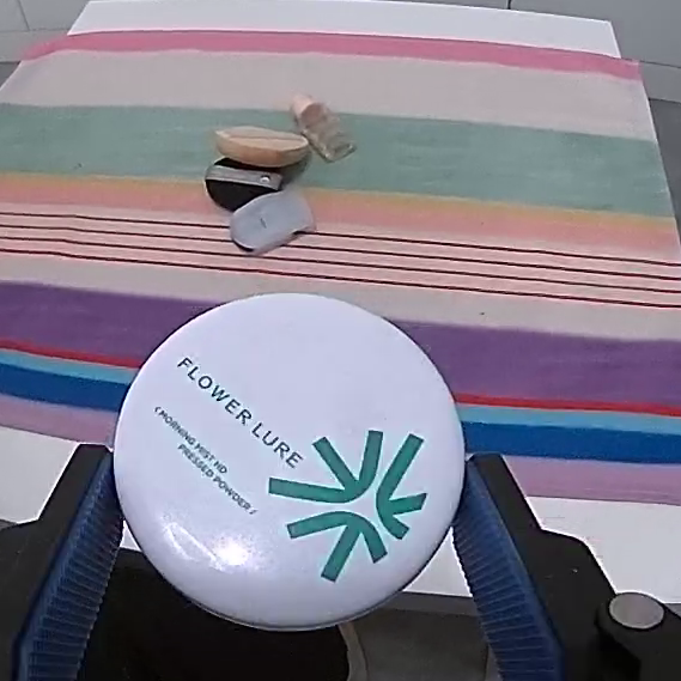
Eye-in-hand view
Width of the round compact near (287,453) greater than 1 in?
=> yes
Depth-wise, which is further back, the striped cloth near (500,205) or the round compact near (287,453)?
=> The striped cloth is more distant.
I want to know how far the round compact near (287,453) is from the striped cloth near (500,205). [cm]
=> It comes to 44.2 cm.
